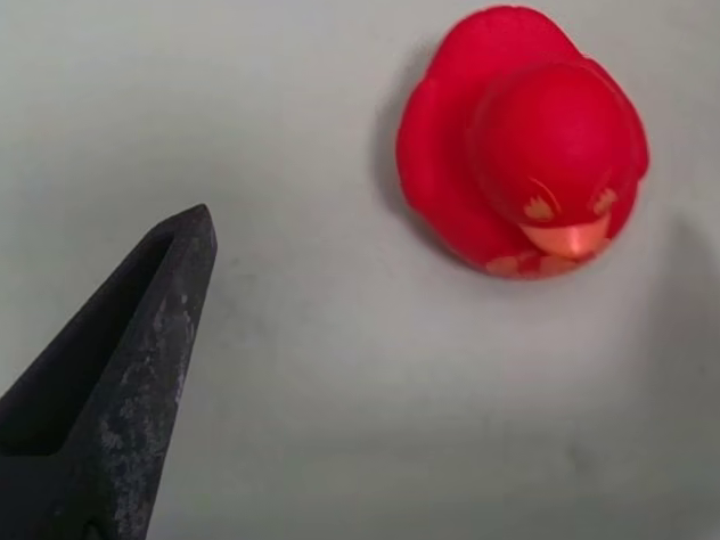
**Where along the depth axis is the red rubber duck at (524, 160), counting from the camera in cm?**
10.7 centimeters.

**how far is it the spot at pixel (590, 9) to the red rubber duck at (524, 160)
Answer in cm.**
7.6 centimeters.

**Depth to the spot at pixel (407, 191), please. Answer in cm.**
13.2 centimeters.

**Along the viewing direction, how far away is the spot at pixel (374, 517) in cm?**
13.1 centimeters.

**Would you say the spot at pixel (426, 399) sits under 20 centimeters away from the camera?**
Yep.

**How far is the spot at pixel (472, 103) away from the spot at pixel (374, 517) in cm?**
7.5 centimeters.

